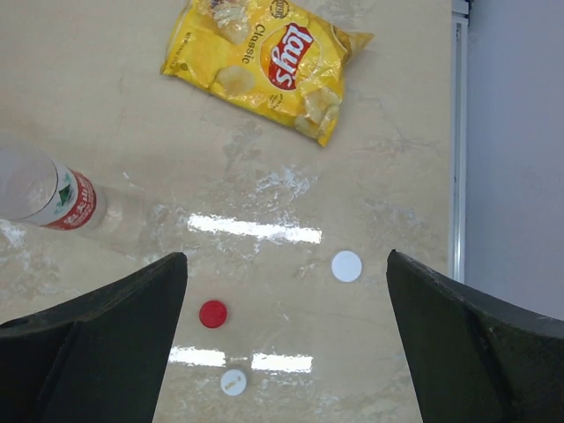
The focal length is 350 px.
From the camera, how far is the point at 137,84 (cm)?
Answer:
43.4cm
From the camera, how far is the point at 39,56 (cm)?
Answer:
42.1cm
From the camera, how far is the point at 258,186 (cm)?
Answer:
43.7cm
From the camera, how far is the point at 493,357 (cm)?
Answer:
7.2cm
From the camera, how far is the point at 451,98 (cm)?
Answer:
50.9cm
